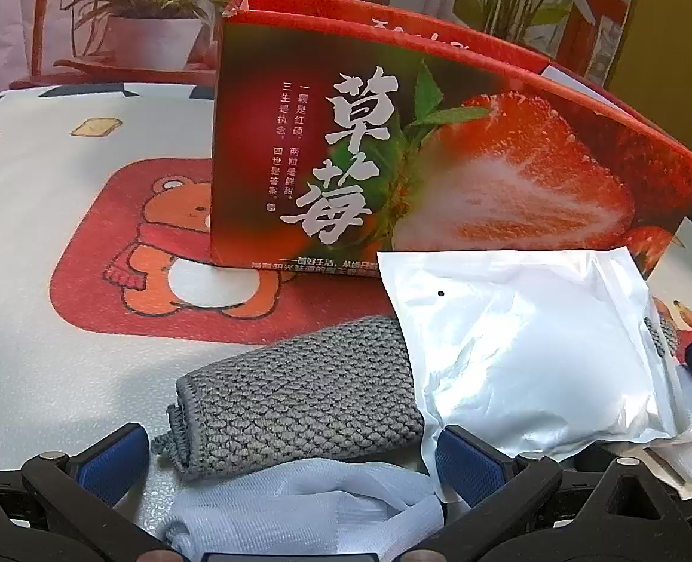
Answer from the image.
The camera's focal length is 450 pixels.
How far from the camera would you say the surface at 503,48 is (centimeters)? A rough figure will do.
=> 37 centimeters
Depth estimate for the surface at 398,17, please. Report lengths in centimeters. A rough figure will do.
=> 35 centimeters
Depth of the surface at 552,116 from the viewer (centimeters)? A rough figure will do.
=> 19 centimeters
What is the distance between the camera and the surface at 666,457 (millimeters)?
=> 182 millimeters
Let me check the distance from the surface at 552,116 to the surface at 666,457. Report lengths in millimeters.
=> 185 millimeters
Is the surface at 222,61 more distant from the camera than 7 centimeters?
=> yep
